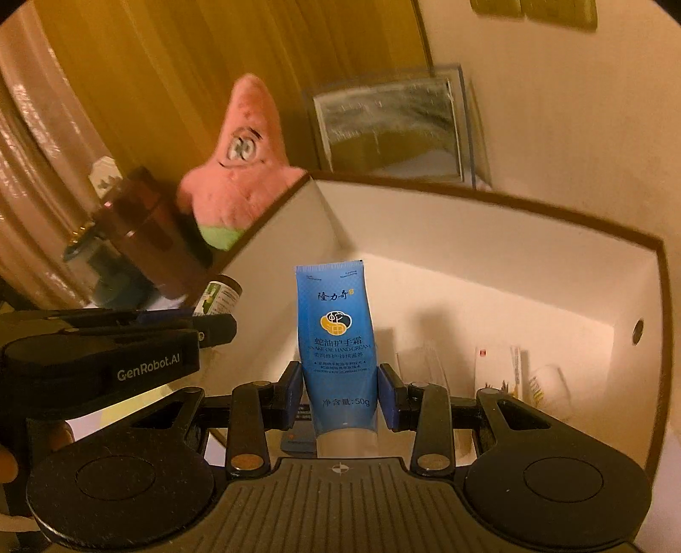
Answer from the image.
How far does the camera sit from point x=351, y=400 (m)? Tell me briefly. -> From the viewpoint of this photo, point x=351, y=400 is 0.132 m away.
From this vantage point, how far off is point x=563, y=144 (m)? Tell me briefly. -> Point x=563, y=144 is at a depth of 0.221 m.
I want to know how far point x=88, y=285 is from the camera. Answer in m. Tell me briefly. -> Looking through the camera, point x=88, y=285 is about 0.417 m away.
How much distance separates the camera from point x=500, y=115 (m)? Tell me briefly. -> Point x=500, y=115 sits 0.299 m from the camera.
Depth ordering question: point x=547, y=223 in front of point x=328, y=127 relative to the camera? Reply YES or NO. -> YES
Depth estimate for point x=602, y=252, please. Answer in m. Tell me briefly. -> The distance between the lens and point x=602, y=252 is 0.180 m.
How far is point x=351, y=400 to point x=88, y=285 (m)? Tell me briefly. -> From point x=351, y=400 to point x=88, y=285 it is 0.519 m.
